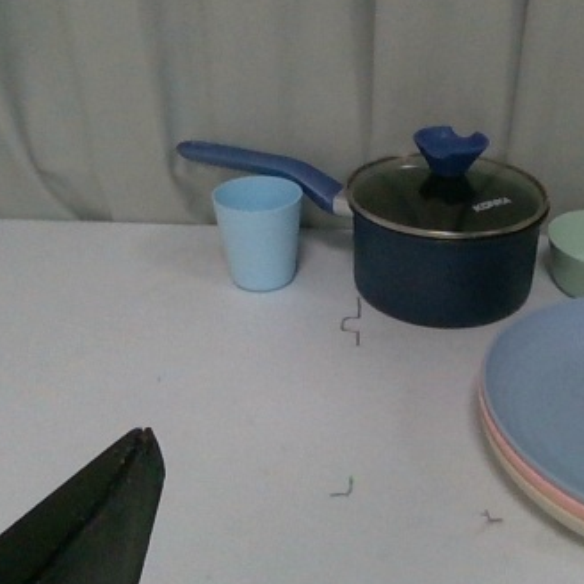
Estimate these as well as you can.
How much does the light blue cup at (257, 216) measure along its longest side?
101mm
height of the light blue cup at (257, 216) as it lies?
84mm
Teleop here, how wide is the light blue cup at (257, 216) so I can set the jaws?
64mm
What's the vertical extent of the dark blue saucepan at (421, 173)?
130mm
